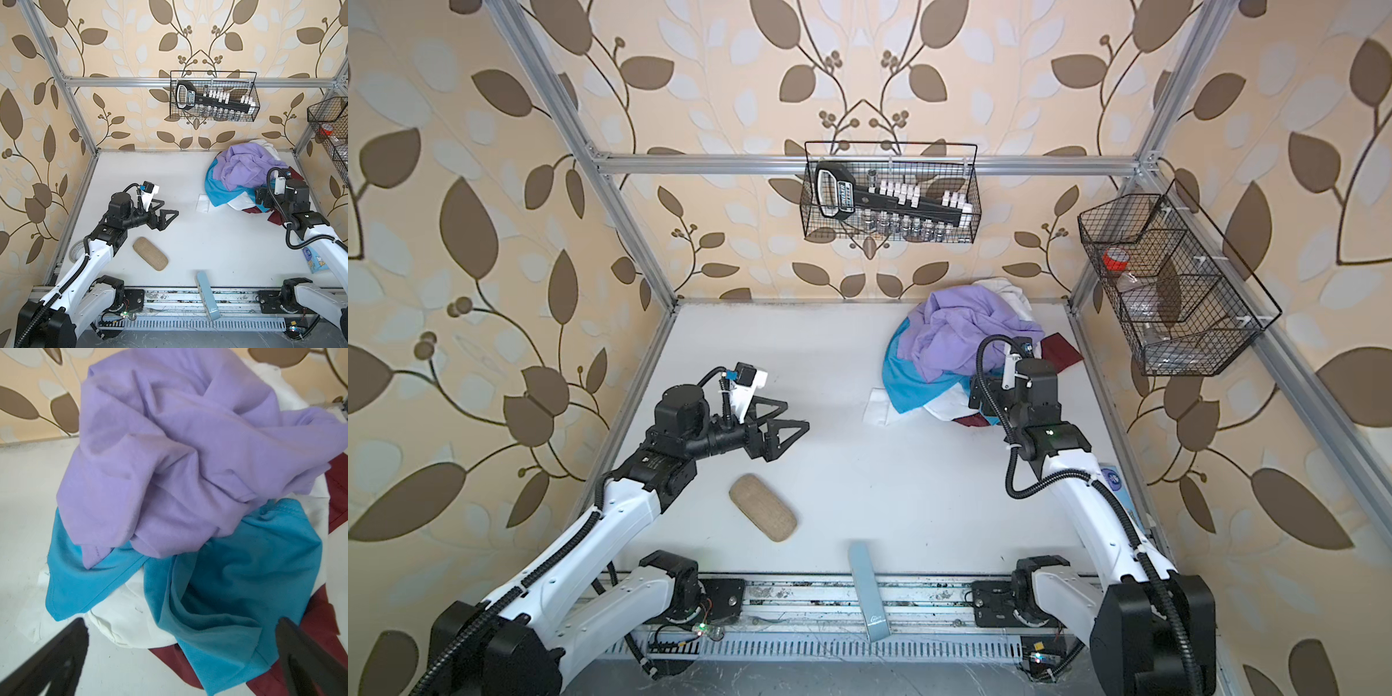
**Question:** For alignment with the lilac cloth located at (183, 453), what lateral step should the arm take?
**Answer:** Right 3 mm

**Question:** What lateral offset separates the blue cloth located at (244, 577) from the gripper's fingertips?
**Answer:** Right 54 mm

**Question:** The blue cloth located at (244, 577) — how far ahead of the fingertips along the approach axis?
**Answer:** Approx. 64 mm

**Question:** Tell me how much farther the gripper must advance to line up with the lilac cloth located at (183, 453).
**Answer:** Approx. 66 mm

